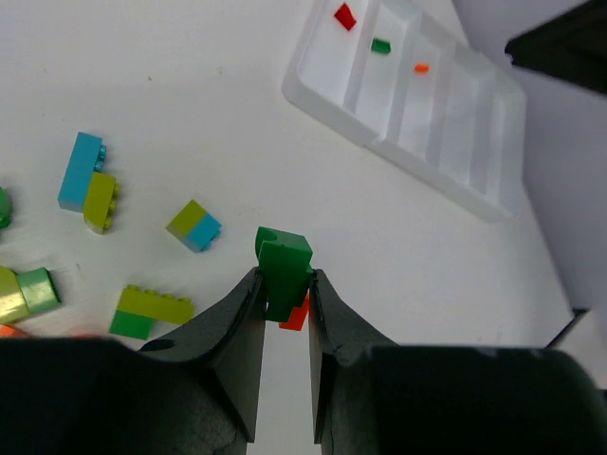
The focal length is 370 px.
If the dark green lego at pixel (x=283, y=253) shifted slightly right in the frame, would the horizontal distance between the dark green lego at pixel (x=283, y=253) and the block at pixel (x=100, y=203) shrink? no
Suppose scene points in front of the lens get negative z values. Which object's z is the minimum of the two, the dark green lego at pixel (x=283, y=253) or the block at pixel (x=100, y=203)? the block
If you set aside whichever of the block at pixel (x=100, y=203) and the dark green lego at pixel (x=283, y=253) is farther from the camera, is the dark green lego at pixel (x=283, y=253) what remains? yes
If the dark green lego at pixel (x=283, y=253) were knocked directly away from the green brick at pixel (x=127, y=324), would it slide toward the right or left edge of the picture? right
